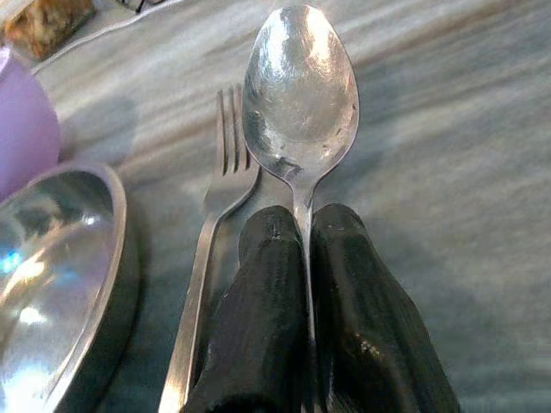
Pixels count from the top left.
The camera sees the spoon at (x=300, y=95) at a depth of 12.2 cm.
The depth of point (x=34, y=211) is 15.9 cm.
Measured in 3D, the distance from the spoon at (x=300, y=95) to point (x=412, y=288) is 7.4 cm.
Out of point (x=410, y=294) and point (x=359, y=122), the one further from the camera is point (x=359, y=122).
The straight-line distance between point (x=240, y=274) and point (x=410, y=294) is 4.1 cm.
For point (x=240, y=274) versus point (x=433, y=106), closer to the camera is point (x=240, y=274).
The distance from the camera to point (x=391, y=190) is 10.1 cm.
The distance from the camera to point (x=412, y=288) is 8.2 cm.
